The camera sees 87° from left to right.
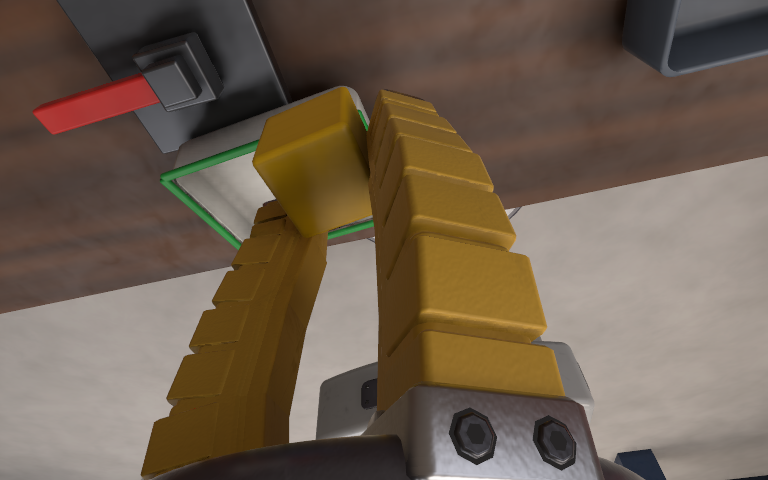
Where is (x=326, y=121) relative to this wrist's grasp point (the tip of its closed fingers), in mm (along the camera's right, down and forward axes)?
(-11, -17, -36)

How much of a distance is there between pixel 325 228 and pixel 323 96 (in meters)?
0.039

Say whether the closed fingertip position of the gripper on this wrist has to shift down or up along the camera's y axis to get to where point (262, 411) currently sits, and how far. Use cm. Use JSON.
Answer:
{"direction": "down", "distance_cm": 5.0}

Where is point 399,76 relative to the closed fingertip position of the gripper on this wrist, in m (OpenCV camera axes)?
(0.015, -0.096, 0.130)

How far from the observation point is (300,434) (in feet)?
8.588

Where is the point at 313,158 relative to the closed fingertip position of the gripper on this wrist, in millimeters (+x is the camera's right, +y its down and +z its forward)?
(-14, -7, -35)

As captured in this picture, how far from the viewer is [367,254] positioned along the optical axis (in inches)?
61.37

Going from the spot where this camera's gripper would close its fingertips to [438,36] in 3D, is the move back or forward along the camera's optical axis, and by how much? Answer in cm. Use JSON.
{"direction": "forward", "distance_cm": 11.4}

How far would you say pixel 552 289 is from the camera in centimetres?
174.1

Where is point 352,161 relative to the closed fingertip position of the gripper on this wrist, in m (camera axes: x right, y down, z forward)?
(-0.004, -0.007, -0.034)

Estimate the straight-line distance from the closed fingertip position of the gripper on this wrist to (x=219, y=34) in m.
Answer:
0.167

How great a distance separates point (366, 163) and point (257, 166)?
2.9cm

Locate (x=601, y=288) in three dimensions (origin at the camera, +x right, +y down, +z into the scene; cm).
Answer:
(94.4, 21.0, 175.0)

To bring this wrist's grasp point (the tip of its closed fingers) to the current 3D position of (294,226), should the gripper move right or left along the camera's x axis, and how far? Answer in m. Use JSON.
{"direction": "left", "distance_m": 0.024}

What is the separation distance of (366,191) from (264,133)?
1.33 inches

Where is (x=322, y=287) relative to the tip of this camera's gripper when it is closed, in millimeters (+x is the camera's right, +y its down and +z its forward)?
(-251, 211, 1535)

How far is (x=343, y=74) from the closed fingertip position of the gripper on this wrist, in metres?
0.162

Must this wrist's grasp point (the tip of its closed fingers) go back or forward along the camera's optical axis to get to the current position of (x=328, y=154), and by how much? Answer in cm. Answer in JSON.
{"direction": "back", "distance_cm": 3.6}

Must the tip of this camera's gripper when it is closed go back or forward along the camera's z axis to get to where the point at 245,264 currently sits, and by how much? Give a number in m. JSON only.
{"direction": "back", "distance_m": 0.022}

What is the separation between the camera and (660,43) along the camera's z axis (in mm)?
219
